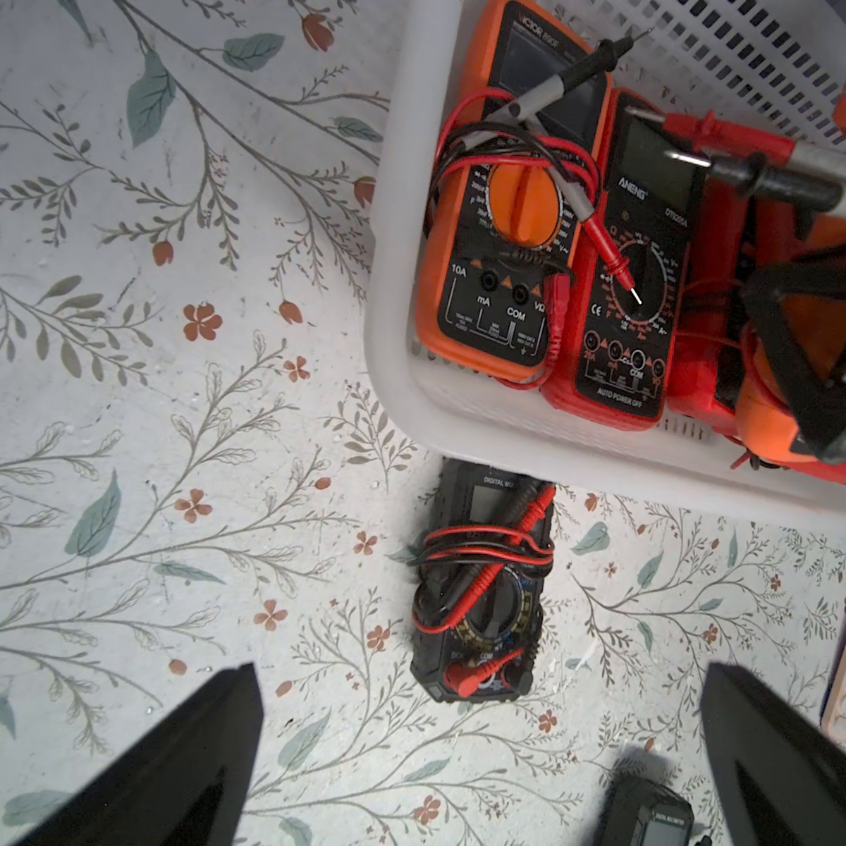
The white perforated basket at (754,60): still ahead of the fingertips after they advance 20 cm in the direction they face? yes
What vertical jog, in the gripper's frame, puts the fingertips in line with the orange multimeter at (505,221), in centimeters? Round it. up by 6 cm
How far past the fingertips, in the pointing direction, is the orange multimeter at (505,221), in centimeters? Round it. 20 cm
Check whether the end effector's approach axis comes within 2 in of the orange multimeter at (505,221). no
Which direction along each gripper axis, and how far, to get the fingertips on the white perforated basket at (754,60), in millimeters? right by 166 mm, up by 141 mm, forward by 279 mm
